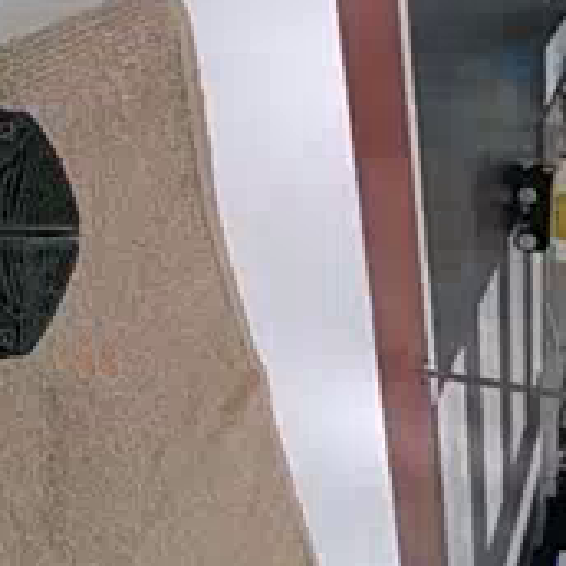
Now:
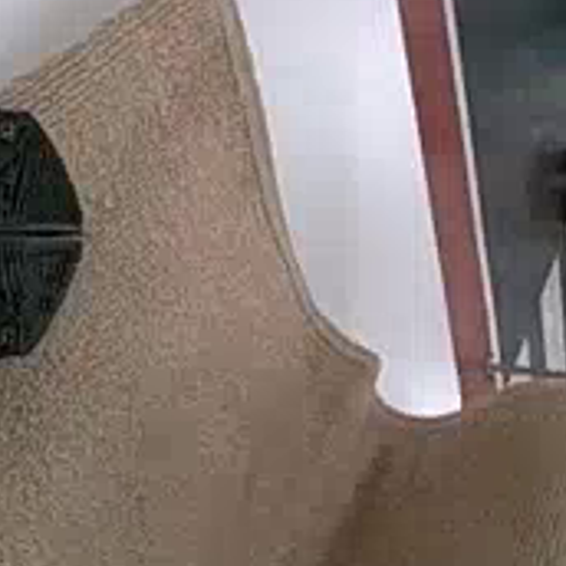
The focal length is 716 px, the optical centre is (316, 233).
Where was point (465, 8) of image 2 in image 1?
[420, 20]
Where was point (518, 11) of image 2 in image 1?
[471, 26]
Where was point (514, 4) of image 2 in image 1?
[468, 20]
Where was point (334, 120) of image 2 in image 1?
[269, 139]
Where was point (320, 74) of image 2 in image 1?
[259, 96]
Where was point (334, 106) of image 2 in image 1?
[270, 126]
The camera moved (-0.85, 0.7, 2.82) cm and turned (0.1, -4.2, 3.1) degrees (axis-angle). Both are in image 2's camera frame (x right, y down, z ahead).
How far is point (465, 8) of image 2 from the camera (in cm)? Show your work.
In image 1: (420, 20)
Lens distortion: small
With the camera's turn undone = (420, 20) rotated by (-0.1, 4.2, -3.1) degrees = (462, 12)
Parallax in y = 12 - 8 = 4 px, too small to triangulate
Estimated depth ~ 321.0 cm
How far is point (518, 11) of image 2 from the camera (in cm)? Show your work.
In image 1: (471, 26)
Lens distortion: small
With the camera's turn undone = (471, 26) rotated by (-0.1, 4.2, -3.1) degrees = (515, 14)
Parallax in x = 515 - 518 = -3 px, too small to triangulate
Estimated depth ~ 393.8 cm
